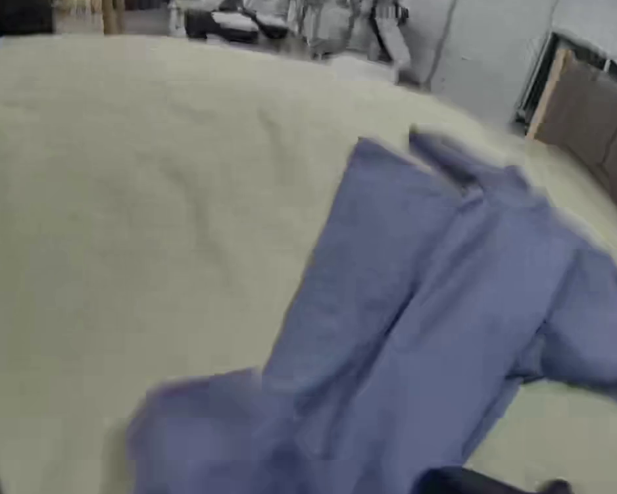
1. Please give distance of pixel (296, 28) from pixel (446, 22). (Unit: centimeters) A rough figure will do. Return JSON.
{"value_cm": 199}
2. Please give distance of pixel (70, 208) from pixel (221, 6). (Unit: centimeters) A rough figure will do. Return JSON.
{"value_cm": 396}
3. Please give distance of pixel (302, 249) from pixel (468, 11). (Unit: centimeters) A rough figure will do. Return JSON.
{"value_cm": 358}
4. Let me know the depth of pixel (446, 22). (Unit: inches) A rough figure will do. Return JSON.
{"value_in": 118}
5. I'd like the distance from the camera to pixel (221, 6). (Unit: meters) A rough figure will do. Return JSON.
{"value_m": 3.26}
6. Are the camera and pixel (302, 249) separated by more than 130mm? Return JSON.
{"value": true}
